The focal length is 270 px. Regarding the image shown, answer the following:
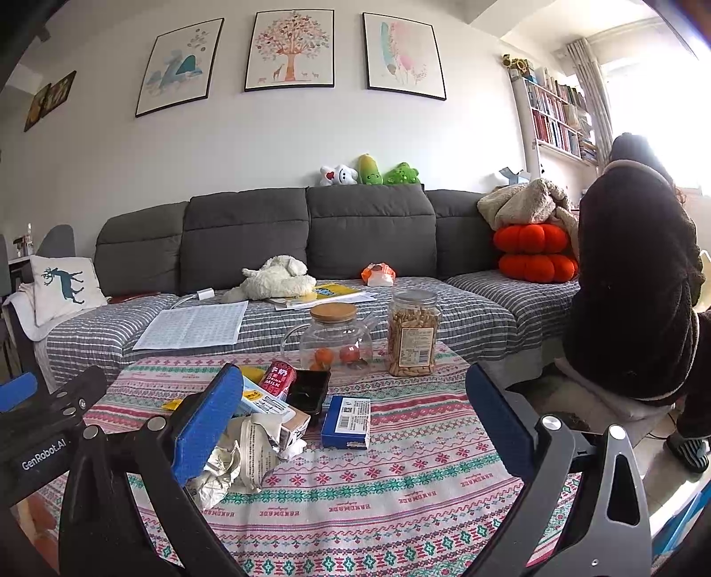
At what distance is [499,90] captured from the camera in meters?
1.342

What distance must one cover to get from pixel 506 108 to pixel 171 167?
83.27 inches

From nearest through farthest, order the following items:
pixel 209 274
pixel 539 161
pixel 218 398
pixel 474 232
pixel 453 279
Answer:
1. pixel 218 398
2. pixel 209 274
3. pixel 453 279
4. pixel 474 232
5. pixel 539 161

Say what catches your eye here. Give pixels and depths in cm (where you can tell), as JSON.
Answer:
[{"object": "bamboo lid", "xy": [333, 313], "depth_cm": 45.5}, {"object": "small blue cardboard box", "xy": [347, 422], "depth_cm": 31.8}, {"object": "grey sofa", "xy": [311, 231], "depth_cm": 110.3}, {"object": "clear plastic biscuit jar", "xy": [411, 333]}]

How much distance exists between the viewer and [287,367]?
395 millimetres

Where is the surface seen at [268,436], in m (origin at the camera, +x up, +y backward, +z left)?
(-0.152, -0.245, 0.091)

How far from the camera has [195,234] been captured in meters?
1.006

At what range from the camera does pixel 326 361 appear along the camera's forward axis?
452mm

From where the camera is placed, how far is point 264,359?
525mm

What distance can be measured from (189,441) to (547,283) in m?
1.092

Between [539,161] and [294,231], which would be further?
[539,161]

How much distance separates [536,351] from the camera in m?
0.692

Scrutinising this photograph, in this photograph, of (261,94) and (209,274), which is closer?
(209,274)

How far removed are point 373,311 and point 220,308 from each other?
0.400 m

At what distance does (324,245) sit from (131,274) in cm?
87.2

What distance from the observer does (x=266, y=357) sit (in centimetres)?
53.3

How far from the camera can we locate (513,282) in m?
0.880

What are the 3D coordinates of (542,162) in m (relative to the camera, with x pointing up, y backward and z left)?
(0.913, -1.471, -1.329)
